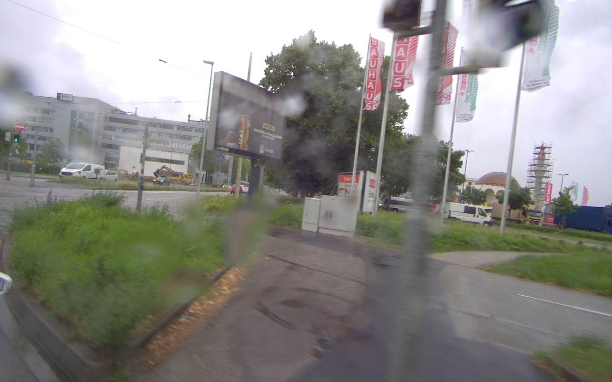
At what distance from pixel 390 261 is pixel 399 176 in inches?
1061

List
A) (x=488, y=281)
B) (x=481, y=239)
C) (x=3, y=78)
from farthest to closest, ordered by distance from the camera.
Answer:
1. (x=3, y=78)
2. (x=481, y=239)
3. (x=488, y=281)

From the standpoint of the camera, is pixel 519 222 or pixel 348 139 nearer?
pixel 348 139

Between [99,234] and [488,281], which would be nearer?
[99,234]

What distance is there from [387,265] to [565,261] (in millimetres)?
5602

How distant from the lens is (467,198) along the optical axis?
5415cm

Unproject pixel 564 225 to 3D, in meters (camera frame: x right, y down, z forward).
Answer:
(29.80, 2.91, 36.40)

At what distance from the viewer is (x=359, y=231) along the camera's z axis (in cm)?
1230

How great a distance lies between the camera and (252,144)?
42.8 feet

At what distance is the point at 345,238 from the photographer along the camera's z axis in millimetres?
10426

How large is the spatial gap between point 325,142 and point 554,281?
30.4m

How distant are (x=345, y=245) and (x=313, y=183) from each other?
3219 centimetres

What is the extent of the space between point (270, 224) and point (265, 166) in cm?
277

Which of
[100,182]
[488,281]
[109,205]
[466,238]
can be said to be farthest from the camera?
[100,182]

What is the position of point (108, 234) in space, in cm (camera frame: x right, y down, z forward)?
(-404, 69, 638)

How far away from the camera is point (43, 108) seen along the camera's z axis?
21985mm

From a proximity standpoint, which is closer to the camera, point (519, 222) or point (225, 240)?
point (225, 240)

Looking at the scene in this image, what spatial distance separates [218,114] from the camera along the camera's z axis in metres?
11.5

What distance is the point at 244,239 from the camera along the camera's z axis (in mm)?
5957

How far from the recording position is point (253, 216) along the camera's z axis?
1343cm

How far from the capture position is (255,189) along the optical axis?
44.4 feet

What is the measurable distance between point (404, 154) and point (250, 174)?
70.9 ft

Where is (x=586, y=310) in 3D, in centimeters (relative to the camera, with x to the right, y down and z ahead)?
(472, 181, 531)
